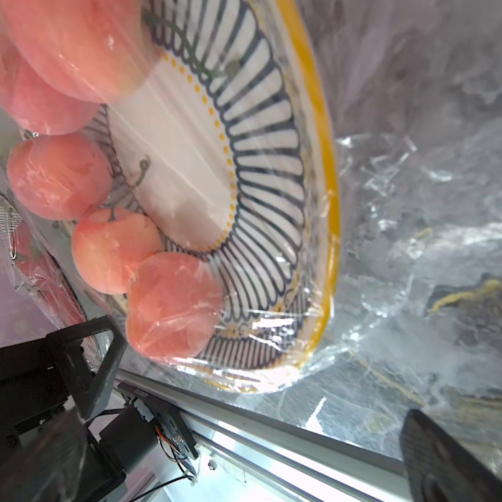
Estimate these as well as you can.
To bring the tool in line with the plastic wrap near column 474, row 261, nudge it right.
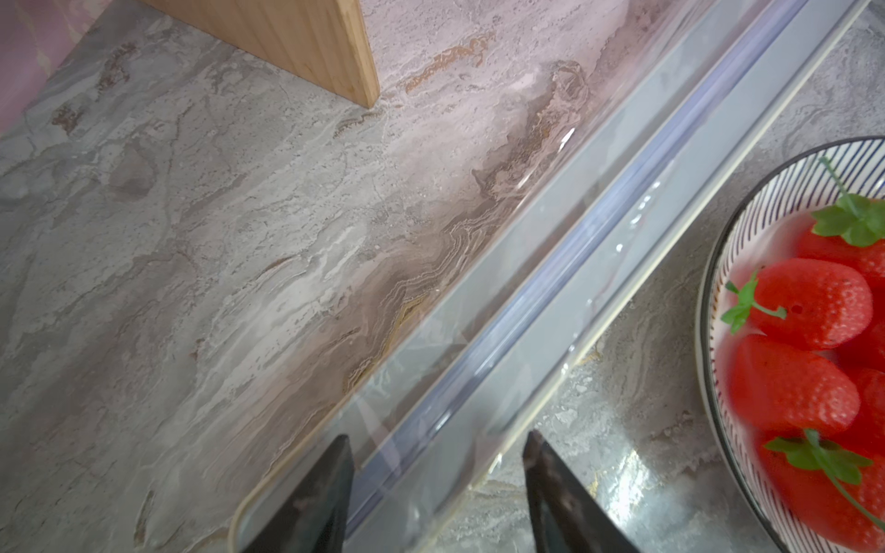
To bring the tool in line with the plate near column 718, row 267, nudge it right.
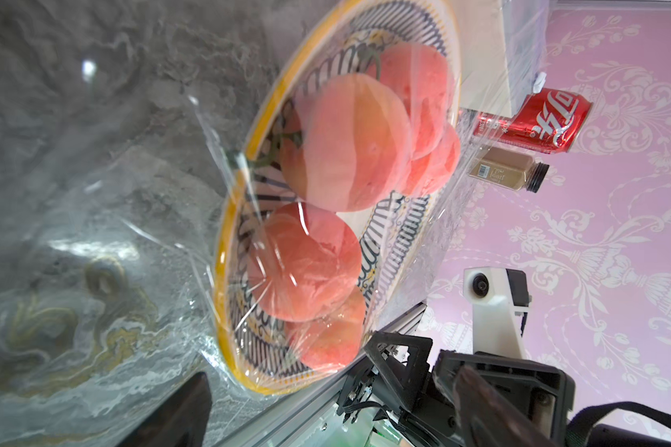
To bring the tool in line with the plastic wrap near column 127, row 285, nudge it left.
